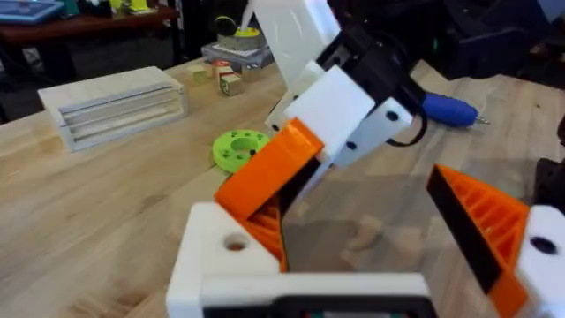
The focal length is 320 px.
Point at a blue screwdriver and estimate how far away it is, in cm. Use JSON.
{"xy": [448, 109], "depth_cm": 56.0}
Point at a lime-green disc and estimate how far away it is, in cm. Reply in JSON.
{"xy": [234, 145], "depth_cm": 47.0}
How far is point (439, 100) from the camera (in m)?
0.566
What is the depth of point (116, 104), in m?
0.486
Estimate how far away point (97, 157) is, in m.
0.447
